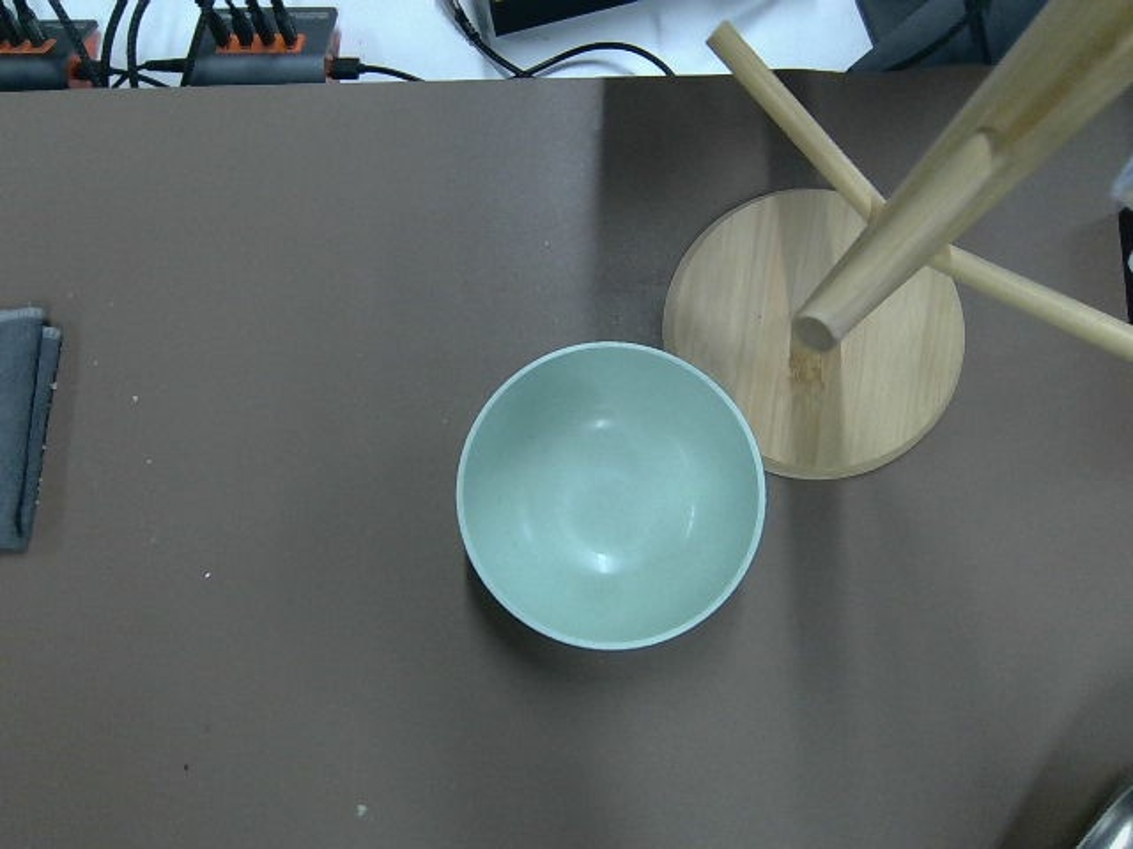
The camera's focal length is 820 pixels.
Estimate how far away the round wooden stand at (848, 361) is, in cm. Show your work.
Actual size: about 14.8 cm
Endpoints: (726, 215), (916, 442)
Size in pixels = sqrt((916 - 726)^2 + (442 - 215)^2) = 296 px
Distance from the camera = focal length * actual size / size in pixels = 820 * 14.8 / 296 = 41.0 cm
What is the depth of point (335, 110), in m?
0.45
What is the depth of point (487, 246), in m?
0.44
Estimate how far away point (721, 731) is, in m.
0.39
